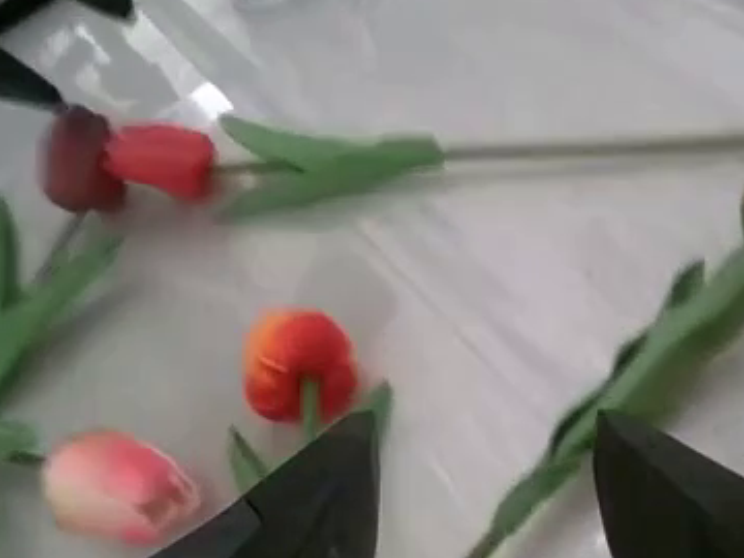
If the pink tulip located at [116, 488] is struck on the side facing away from the orange tulip located at [296, 368], which way does it get knocked from the camera's view, left or right?
Options: right | left
right
If the box drawn around the orange tulip located at [296, 368] is expanded until it covers the pink tulip located at [116, 488] too, which vertical edge of the box stays where it was, the left or right one?
Options: left | right
right
